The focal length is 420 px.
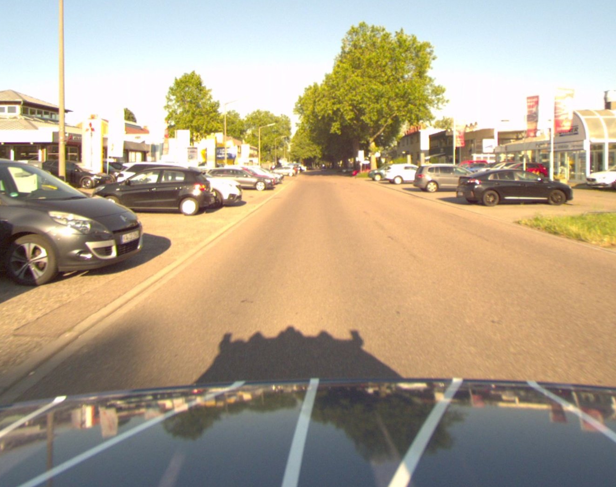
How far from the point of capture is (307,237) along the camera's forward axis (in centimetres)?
965

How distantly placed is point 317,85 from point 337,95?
265cm

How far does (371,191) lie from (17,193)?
60.6 feet

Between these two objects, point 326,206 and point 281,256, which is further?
point 326,206

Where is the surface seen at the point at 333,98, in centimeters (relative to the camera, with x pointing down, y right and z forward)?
(-1751, 311, 4919)

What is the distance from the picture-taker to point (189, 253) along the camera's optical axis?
338 inches

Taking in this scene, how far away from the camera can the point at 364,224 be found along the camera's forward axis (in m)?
10.8

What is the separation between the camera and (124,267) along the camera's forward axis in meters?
6.23

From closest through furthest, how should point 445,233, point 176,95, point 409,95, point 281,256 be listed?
point 281,256 < point 445,233 < point 409,95 < point 176,95

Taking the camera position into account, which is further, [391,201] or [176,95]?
[176,95]

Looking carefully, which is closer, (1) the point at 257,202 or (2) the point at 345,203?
(2) the point at 345,203

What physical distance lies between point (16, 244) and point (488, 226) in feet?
32.2

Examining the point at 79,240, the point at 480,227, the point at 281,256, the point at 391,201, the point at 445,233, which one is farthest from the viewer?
the point at 391,201

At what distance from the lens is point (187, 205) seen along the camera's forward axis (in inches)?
519

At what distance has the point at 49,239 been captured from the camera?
211 inches

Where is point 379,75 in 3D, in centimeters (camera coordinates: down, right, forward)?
(-1967, 848, 4705)

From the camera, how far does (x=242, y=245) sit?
925 centimetres

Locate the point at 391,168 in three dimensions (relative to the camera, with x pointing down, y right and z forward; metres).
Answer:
(-6.28, 7.04, 34.69)

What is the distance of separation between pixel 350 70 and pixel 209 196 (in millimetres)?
40287

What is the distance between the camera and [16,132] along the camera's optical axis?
26.7 metres

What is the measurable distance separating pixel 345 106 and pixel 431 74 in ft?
35.7

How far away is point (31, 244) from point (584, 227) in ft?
34.7

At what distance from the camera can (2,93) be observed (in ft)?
112
